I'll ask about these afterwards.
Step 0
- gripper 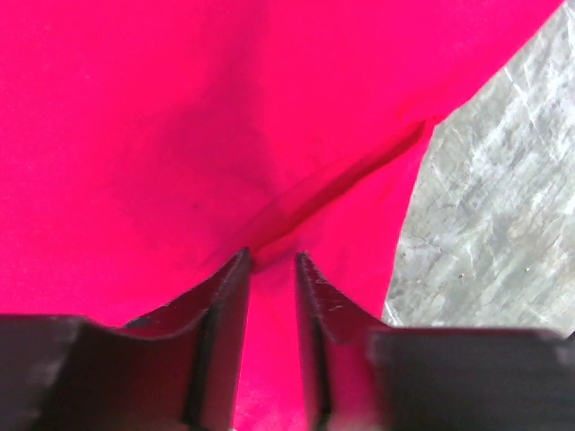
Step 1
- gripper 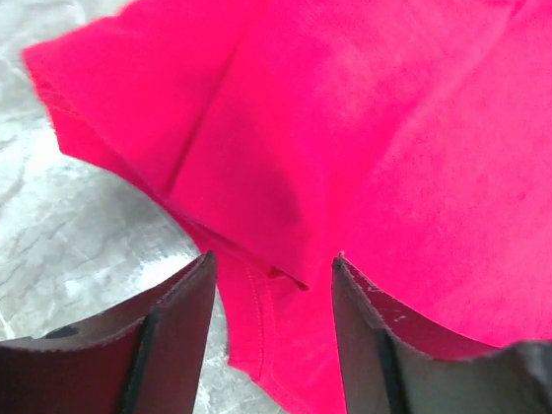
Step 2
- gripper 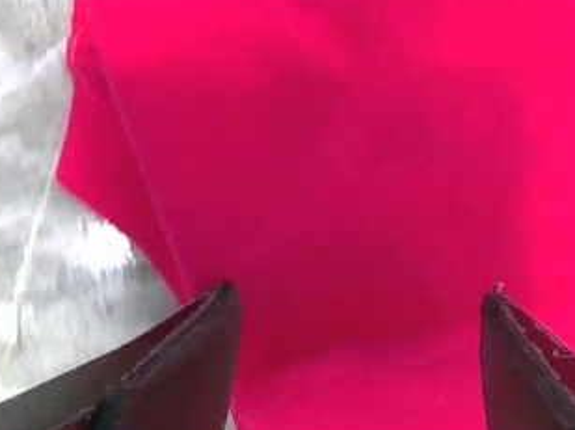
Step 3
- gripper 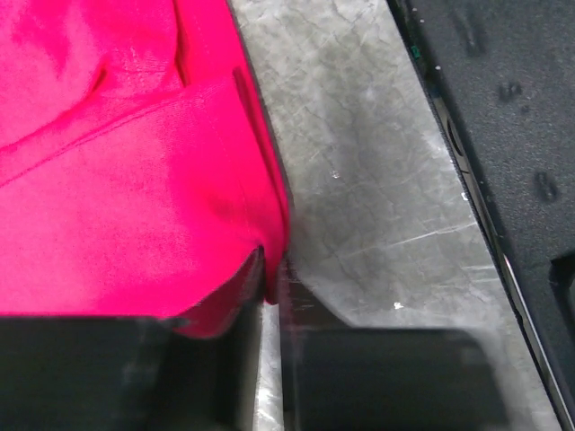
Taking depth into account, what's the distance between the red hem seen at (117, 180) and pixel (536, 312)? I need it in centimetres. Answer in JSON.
{"estimate_cm": 17.8}

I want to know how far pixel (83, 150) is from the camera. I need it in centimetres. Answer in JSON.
{"estimate_cm": 16.1}

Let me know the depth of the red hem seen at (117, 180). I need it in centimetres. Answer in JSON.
{"estimate_cm": 15.9}

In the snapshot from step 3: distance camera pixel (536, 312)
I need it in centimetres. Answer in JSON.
{"estimate_cm": 12.5}

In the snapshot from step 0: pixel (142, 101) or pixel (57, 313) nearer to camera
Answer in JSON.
{"estimate": "pixel (142, 101)"}

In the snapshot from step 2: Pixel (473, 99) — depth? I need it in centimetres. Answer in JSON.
{"estimate_cm": 14.8}

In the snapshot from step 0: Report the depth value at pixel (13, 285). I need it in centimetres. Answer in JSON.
{"estimate_cm": 14.5}

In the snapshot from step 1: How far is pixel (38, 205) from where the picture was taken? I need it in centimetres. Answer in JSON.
{"estimate_cm": 18.2}

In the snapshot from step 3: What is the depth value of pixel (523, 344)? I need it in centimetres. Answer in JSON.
{"estimate_cm": 13.0}

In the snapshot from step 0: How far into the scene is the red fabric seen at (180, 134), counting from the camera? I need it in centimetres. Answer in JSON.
{"estimate_cm": 13.3}

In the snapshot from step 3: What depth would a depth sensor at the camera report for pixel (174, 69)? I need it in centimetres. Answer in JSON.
{"estimate_cm": 14.0}

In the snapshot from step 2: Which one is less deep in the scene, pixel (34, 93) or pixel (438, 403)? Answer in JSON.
{"estimate": "pixel (34, 93)"}

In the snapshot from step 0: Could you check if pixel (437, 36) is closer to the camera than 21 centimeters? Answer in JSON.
{"estimate": true}

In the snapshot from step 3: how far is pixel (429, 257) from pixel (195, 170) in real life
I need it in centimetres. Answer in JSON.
{"estimate_cm": 9.9}

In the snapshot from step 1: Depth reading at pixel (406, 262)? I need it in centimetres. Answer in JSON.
{"estimate_cm": 24.4}

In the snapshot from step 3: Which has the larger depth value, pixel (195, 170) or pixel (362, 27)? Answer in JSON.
{"estimate": "pixel (195, 170)"}

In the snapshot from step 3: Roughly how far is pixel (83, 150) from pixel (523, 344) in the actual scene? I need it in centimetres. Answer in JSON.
{"estimate_cm": 20.1}

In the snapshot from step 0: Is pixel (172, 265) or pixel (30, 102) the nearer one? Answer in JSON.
{"estimate": "pixel (30, 102)"}

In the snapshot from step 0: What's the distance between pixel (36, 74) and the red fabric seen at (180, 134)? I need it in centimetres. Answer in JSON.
{"estimate_cm": 4.9}

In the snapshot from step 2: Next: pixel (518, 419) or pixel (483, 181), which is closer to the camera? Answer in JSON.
{"estimate": "pixel (518, 419)"}

